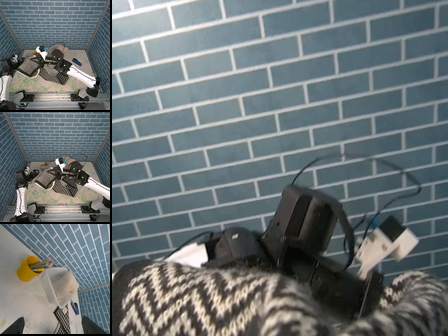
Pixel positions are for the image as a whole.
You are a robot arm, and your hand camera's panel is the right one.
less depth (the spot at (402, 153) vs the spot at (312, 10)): spot at (312, 10)
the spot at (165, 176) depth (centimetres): 58.5
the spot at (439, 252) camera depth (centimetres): 68.7
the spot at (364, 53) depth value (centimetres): 53.4
